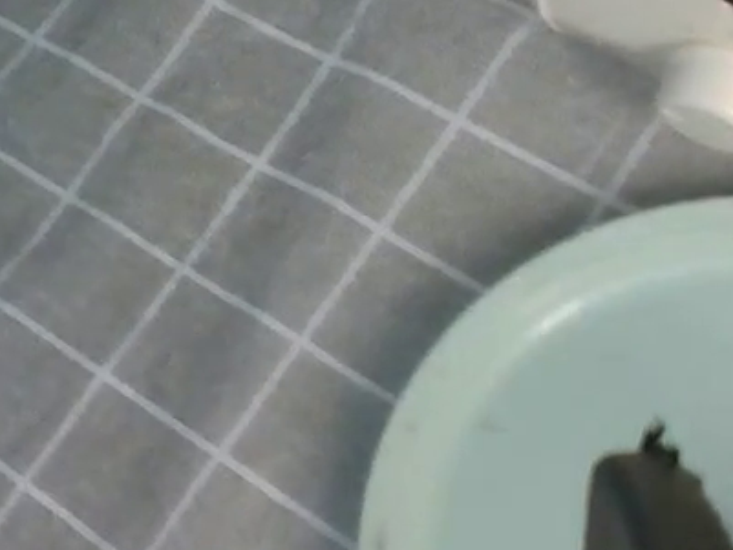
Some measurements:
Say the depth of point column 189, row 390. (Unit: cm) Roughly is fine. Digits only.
49
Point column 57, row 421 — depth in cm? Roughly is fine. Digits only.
49
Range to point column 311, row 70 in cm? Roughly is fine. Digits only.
52
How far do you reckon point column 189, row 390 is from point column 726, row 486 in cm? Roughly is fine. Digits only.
15
